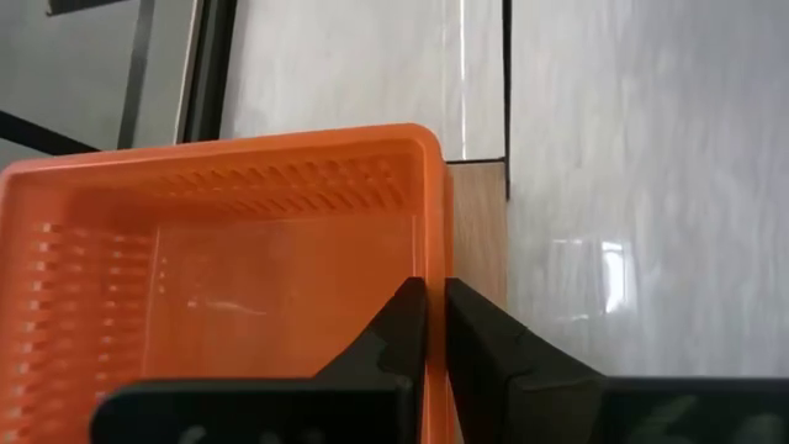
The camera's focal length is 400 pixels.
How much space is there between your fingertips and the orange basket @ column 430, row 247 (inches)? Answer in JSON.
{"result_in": 0.6}
